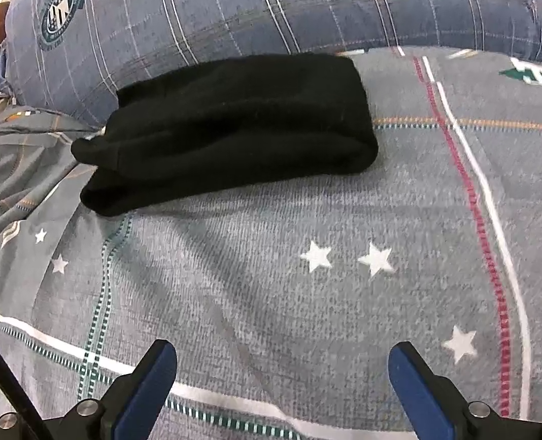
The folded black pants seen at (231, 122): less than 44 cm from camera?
yep
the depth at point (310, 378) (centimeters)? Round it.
12 cm
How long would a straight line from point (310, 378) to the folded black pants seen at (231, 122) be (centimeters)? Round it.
14 cm
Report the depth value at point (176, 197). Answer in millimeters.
211 mm
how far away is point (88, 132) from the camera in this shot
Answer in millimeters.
522 mm
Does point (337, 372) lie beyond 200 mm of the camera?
nope
